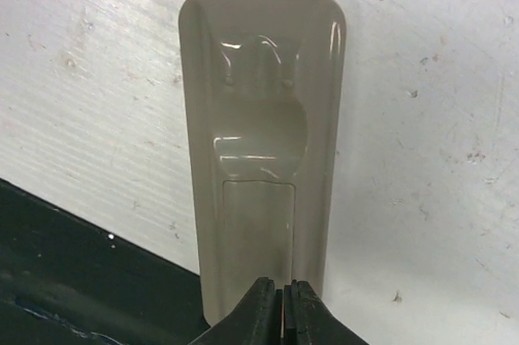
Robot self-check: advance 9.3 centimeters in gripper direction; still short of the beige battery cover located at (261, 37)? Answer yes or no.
No.
